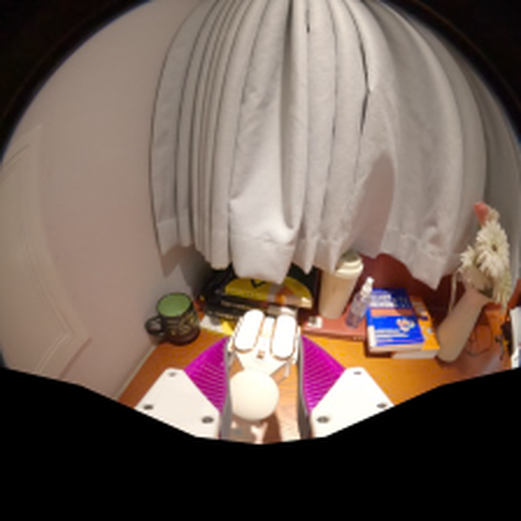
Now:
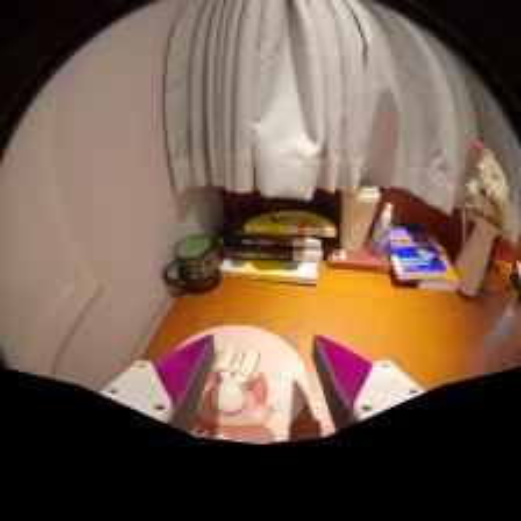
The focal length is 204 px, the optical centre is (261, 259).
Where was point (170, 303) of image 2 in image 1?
[152, 350]
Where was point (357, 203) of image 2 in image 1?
[335, 278]
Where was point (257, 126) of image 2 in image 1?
[234, 203]
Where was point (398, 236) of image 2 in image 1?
[381, 302]
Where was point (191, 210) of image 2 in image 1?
[177, 265]
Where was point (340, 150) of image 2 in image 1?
[320, 229]
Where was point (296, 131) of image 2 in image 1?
[272, 212]
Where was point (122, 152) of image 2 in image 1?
[106, 217]
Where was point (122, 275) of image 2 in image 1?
[108, 328]
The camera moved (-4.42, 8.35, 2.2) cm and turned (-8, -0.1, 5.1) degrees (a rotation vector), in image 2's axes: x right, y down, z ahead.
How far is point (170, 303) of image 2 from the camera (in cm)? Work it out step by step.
Same point in image 1: (152, 350)
Lens distortion: too large to triangulate
Estimated depth: about 40.4 cm
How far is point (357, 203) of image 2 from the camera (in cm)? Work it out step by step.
Same point in image 1: (335, 278)
Lens distortion: too large to triangulate
Estimated depth: about 37.6 cm
